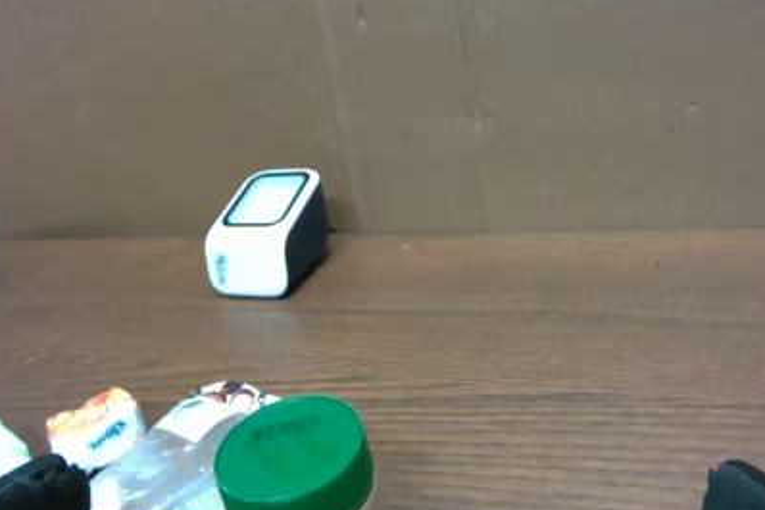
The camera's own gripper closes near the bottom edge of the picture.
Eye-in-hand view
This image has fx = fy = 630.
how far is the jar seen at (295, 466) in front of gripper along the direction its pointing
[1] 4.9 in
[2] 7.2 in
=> [1] 4.9 in
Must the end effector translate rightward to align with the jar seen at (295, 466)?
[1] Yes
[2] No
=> [2] No
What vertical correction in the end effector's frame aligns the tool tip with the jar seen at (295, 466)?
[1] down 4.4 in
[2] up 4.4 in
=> [1] down 4.4 in
